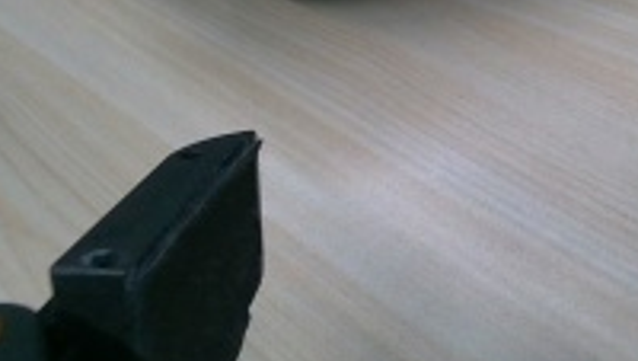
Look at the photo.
depth check: the point at (282, 177) beyond the point at (537, 209)?
Answer: Yes.
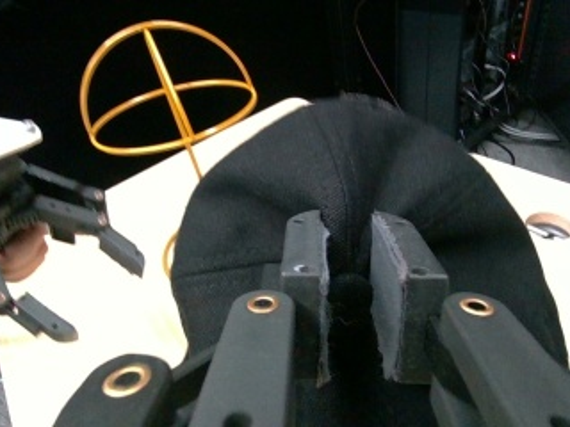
depth check: the cap near (350, 169) beyond the point at (464, 66)?
Answer: No.
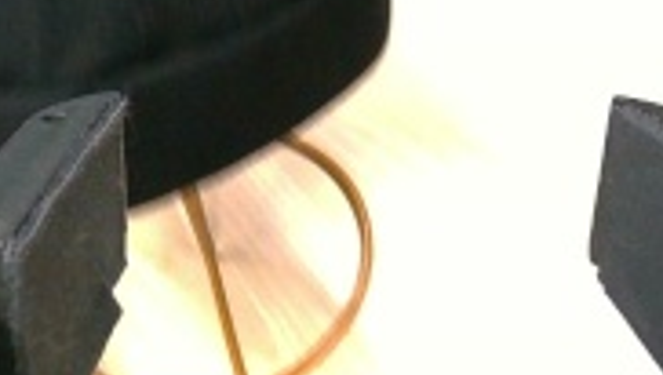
depth check: the point at (1, 260) beyond the point at (162, 263)?
Answer: No.
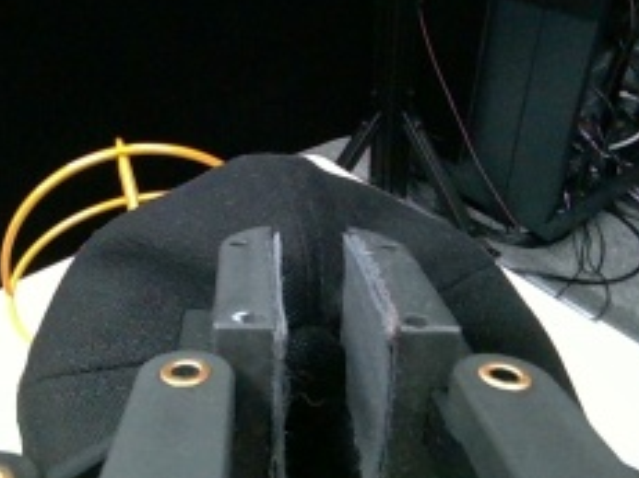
depth check: the point at (352, 64) beyond the point at (183, 424)?
Answer: Yes.
